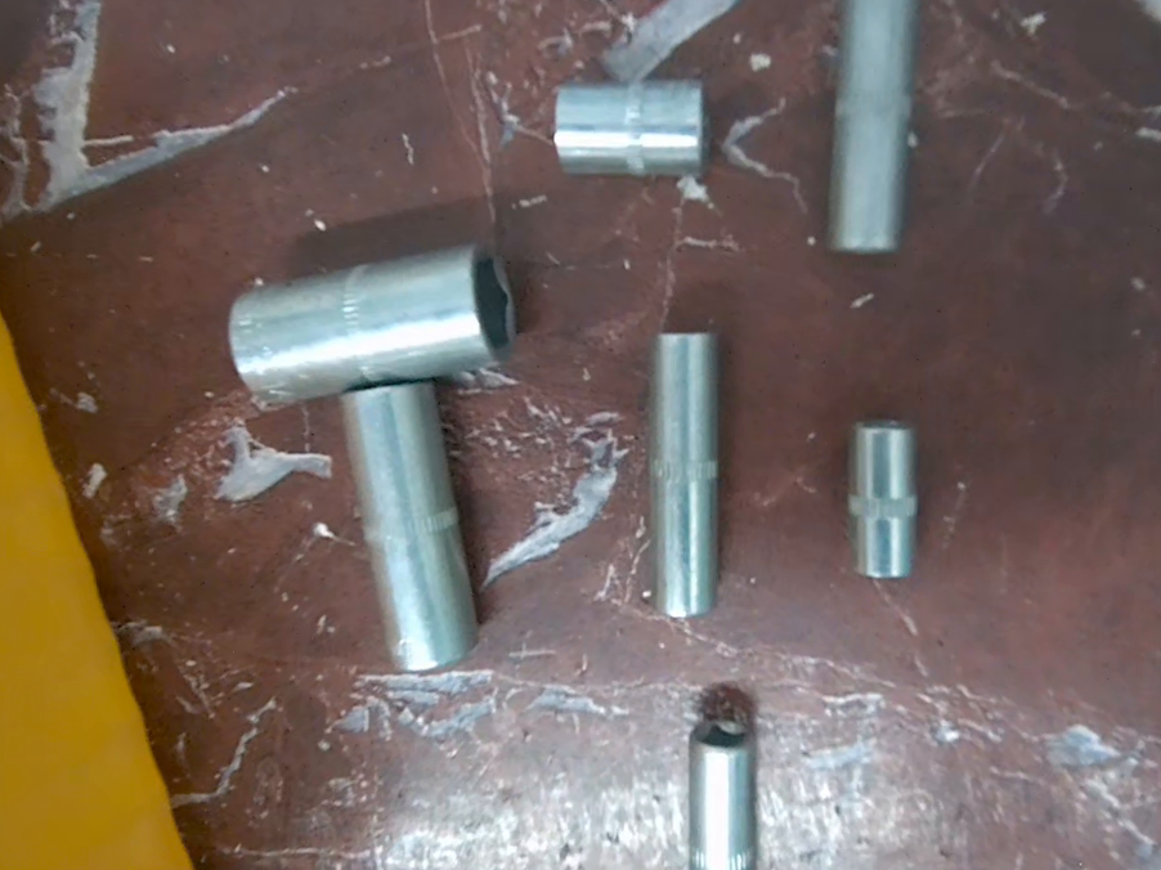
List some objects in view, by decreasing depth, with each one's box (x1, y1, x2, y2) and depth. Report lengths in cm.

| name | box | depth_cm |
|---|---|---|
| silver metal socket | [341, 382, 478, 672] | 15.6 |
| silver metal socket | [649, 332, 718, 618] | 14.8 |
| silver metal socket | [850, 421, 918, 579] | 14.5 |
| silver metal socket | [229, 247, 516, 407] | 14.5 |
| silver metal socket | [553, 81, 707, 176] | 14.0 |

